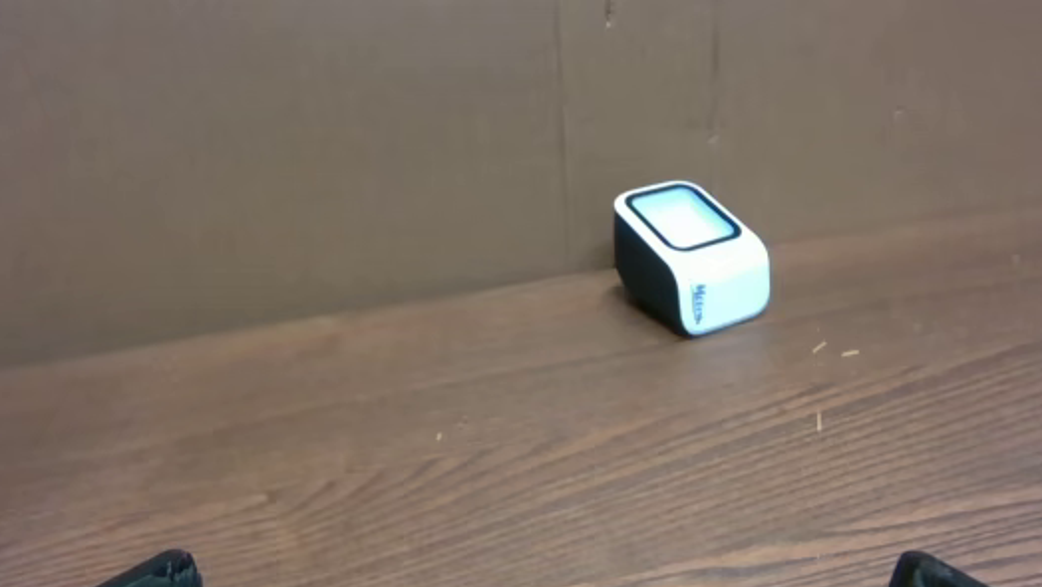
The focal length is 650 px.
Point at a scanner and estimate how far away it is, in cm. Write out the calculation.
Position in the image: (693, 257)
Opposite edges: (621, 278), (753, 234)
Span in pixels = sqrt((753 - 621)^2 + (278 - 234)^2) = 139 px
Real span ≈ 11.5 cm
Depth = focal length * real span / span in pixels = 650 * 11.5 / 139 = 53.8 cm
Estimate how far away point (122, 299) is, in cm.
58.7
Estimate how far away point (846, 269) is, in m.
0.598
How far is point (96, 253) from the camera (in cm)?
56.5
